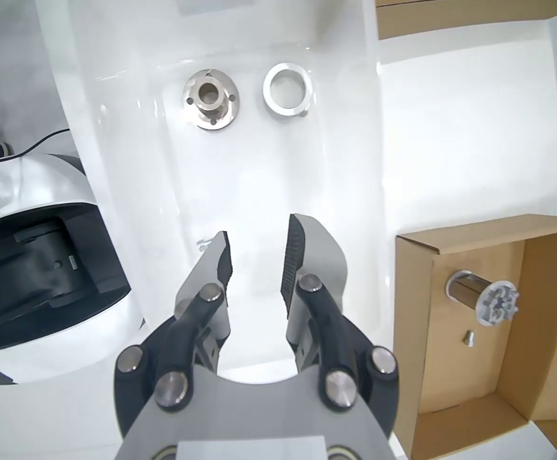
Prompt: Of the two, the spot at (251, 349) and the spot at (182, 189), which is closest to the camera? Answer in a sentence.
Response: Comparing the spot at (251, 349) with the spot at (182, 189), the nearer to the camera is the spot at (182, 189).

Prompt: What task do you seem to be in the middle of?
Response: Sorting or picking mechanical parts

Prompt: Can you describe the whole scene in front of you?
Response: My open two-jaw gripper is over a white bin that holds a round flanged metal part and a pale ring. To the right, an open cardboard box contains a cylindrical part with a toothed or lobed end and a small metal piece. Part of a white and black device is visible on the left.

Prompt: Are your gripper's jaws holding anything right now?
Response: No, the jaws are open with nothing between them.

